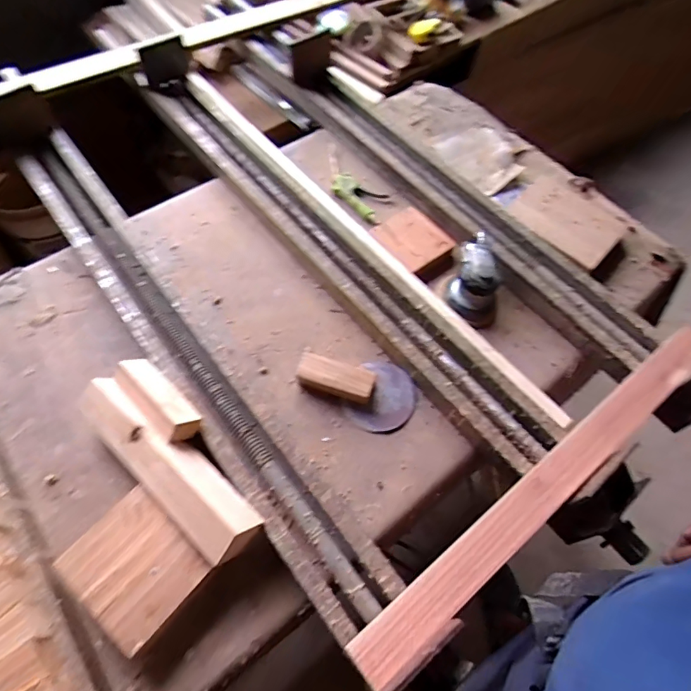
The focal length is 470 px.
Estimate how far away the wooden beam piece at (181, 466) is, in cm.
63.5
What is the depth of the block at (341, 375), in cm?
75.4
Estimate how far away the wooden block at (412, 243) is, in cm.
90.7
